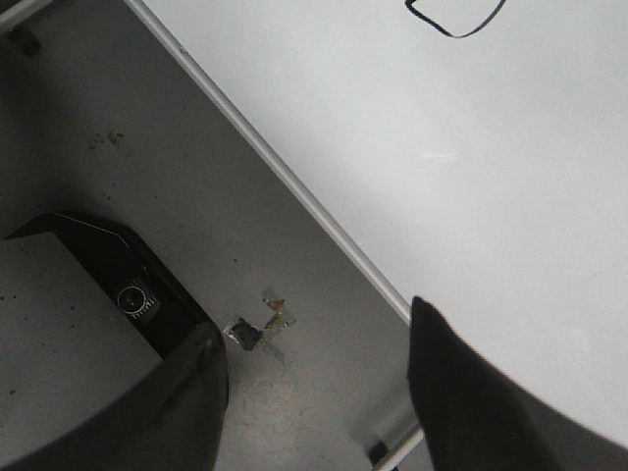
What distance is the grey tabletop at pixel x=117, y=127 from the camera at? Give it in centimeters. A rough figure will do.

around 112cm

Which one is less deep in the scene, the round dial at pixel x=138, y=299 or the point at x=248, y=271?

the round dial at pixel x=138, y=299

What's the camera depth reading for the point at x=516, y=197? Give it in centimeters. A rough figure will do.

around 32cm

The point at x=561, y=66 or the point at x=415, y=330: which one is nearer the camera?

the point at x=415, y=330

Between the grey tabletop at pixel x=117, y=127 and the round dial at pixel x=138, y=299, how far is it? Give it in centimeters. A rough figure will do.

around 45cm

